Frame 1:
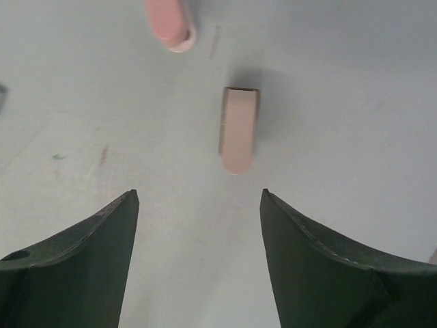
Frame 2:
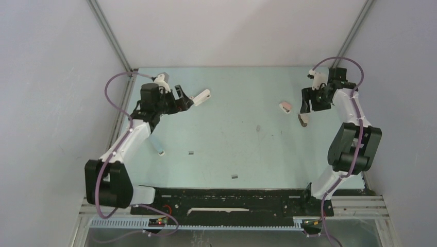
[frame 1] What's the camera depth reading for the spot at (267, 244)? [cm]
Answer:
Looking through the camera, the spot at (267, 244) is about 13.3 cm away.
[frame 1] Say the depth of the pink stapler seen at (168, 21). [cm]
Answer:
The pink stapler seen at (168, 21) has a depth from the camera of 18.8 cm.
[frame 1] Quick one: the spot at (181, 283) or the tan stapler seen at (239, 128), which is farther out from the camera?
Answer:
As for the tan stapler seen at (239, 128) and the spot at (181, 283), the farther away is the spot at (181, 283).
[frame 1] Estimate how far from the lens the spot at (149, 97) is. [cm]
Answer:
Judging by eye, the spot at (149, 97) is 24.9 cm from the camera.
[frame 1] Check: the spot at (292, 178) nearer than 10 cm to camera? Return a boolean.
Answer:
False
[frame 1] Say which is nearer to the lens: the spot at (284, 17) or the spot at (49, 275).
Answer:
Of the spot at (284, 17) and the spot at (49, 275), the camera is closer to the spot at (49, 275).
